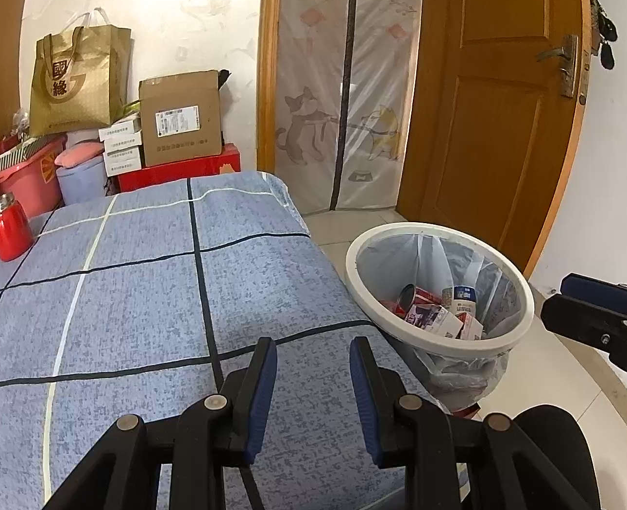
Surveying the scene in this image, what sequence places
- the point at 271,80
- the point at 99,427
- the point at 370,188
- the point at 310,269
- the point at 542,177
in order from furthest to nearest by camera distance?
the point at 370,188 > the point at 271,80 > the point at 542,177 > the point at 310,269 > the point at 99,427

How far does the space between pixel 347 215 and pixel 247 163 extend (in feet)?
2.373

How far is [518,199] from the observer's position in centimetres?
71.1

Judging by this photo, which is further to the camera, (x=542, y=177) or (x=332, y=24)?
(x=332, y=24)

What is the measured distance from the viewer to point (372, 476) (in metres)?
0.146

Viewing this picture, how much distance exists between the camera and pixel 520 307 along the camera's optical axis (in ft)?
0.968

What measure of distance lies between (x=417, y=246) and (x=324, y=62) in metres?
1.131

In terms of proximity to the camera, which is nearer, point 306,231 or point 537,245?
point 306,231

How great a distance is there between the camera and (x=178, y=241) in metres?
0.360

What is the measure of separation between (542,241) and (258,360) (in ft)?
2.743

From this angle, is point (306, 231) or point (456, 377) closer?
point (456, 377)

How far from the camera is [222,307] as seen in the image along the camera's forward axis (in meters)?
0.268

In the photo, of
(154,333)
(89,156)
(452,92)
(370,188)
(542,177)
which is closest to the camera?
(154,333)

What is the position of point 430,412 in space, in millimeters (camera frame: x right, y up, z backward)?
(32, -43, -70)

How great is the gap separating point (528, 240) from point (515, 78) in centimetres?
49.7

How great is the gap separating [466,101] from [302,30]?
29.62 inches

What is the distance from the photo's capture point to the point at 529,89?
22.94 inches

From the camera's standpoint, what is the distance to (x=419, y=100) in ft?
4.273

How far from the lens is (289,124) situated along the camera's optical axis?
1.282 metres

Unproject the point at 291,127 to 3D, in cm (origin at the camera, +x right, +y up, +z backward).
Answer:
(-10.1, 59.0, -129.1)

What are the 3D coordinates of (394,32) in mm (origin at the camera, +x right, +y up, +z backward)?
(393, 1107, -1139)

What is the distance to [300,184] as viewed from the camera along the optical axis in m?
1.482

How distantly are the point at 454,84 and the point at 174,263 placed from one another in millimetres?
1243
